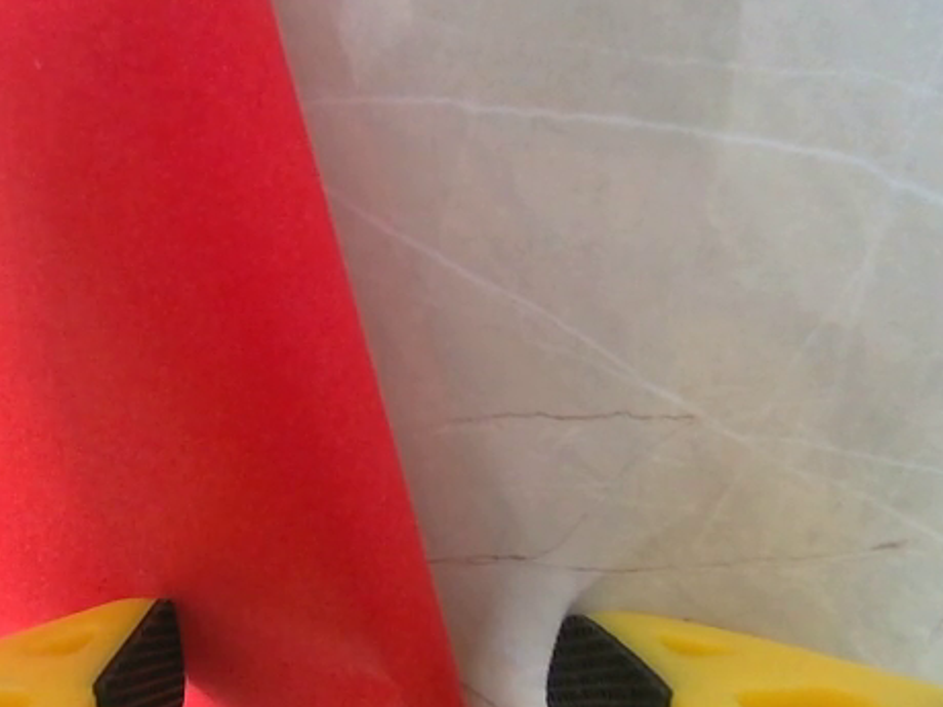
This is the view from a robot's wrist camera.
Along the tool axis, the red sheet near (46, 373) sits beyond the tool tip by 1.0 cm.
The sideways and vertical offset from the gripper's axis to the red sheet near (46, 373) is 3.7 cm to the left and 2.9 cm up.
